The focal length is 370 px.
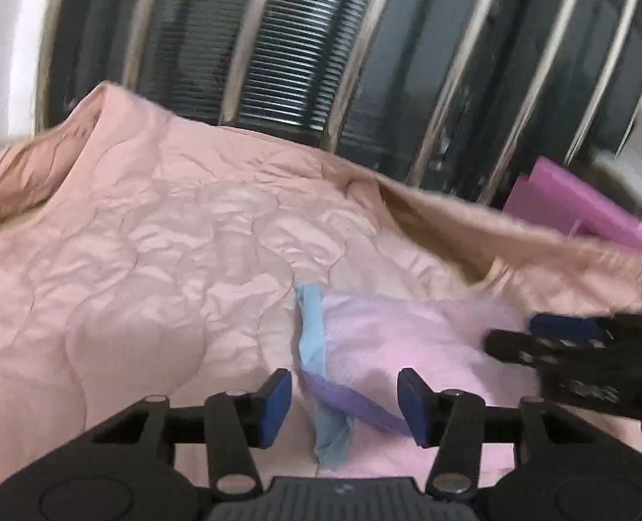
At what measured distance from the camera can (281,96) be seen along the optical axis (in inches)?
17.76

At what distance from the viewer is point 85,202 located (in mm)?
270

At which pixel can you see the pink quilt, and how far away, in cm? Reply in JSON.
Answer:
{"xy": [149, 257], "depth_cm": 23.6}

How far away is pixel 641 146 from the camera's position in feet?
1.36

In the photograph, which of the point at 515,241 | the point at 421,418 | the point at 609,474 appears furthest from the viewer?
the point at 515,241

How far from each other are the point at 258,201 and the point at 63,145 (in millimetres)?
205

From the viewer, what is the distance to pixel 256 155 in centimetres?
39.4

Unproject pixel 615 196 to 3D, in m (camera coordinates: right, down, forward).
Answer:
(0.422, -0.102, 0.405)

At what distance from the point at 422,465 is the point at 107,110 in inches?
15.17

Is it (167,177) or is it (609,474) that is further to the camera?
(167,177)

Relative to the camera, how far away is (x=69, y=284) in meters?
0.19

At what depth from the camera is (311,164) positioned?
1.352 ft

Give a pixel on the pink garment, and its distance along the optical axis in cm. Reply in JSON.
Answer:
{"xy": [411, 346], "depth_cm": 18.1}

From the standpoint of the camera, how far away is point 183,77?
0.40 m

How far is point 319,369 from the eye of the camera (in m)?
0.18

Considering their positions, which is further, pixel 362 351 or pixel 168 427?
pixel 362 351

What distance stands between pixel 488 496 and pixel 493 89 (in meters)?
0.59

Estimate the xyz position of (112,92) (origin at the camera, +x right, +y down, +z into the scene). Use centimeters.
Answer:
(-20.9, -17.0, 29.9)

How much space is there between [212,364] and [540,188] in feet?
1.62
